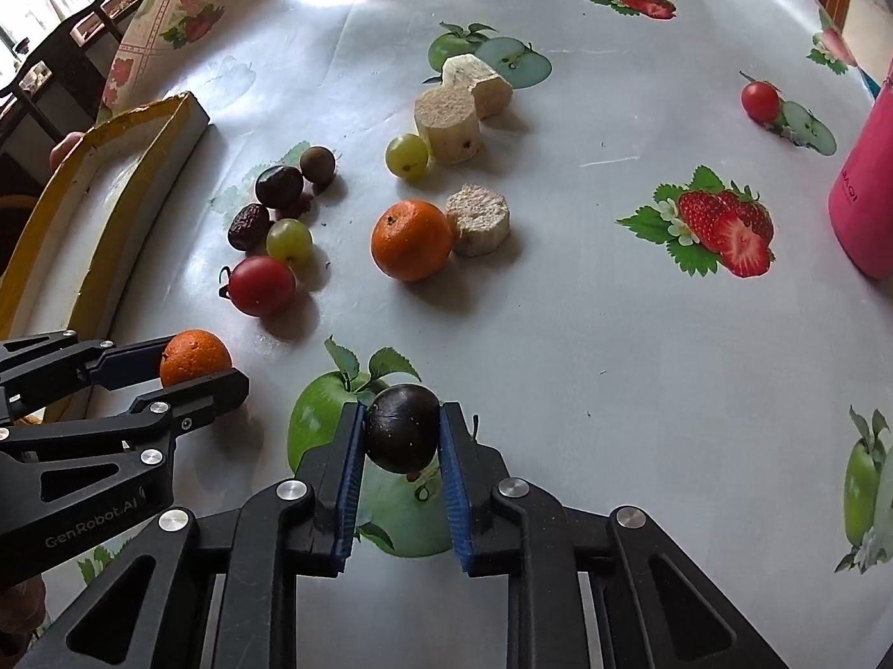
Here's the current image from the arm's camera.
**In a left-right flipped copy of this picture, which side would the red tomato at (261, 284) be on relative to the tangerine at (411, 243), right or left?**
Right

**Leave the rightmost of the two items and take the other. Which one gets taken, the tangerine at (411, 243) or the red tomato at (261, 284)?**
The red tomato

